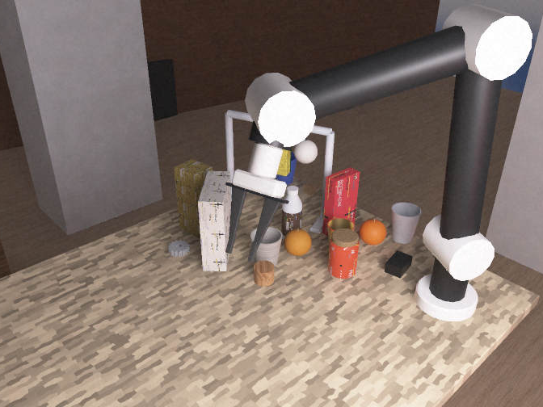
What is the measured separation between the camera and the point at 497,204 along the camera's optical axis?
269.2 cm

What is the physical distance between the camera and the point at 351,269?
4.117ft

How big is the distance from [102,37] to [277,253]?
6.103 feet

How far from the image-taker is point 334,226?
1.36 meters

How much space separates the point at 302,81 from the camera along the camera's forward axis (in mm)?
922

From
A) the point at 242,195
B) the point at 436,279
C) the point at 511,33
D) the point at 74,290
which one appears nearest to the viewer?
the point at 511,33

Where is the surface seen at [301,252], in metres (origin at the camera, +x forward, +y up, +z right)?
(1.324, -0.126, 0.078)

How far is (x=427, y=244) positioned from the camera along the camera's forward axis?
44.94 inches

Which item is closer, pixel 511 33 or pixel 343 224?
pixel 511 33

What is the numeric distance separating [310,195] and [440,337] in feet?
2.19

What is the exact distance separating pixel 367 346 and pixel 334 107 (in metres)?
0.51

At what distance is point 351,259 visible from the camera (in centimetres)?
123.8

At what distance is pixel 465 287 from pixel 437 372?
0.22 m

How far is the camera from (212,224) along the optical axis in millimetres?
1227

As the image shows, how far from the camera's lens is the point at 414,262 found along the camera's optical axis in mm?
1331

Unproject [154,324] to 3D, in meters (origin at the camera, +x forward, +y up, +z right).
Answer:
(1.133, -0.264, -0.255)

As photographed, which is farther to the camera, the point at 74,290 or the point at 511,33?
the point at 74,290

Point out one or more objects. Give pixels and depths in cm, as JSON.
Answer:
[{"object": "jar", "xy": [343, 253], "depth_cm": 122.6}, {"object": "bottle", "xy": [292, 211], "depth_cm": 136.1}, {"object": "box", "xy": [341, 196], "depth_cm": 137.7}, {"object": "cup", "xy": [404, 224], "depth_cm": 136.5}]
